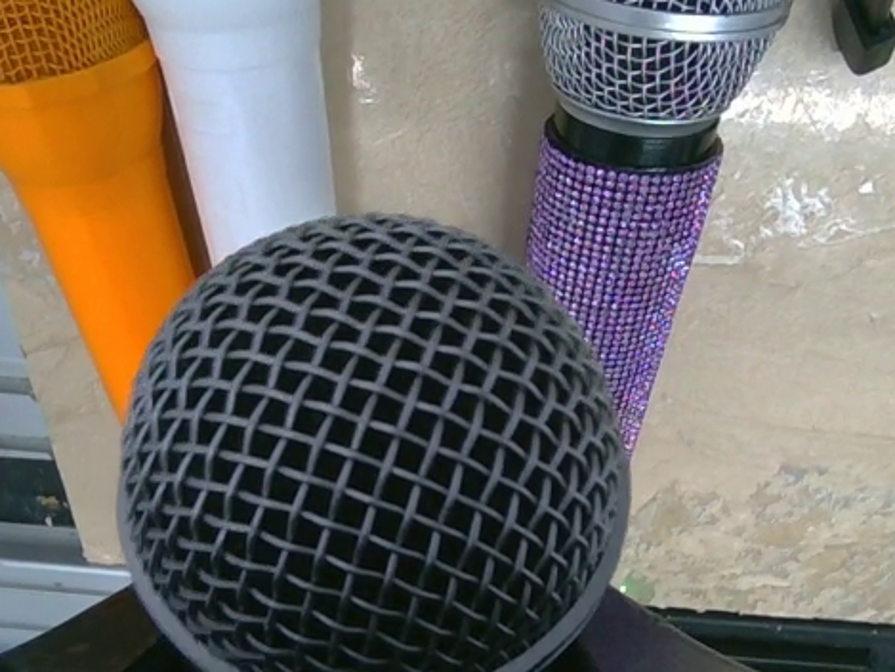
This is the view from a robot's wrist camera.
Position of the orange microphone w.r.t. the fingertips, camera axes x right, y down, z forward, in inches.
(-2.7, -3.4, 0.5)
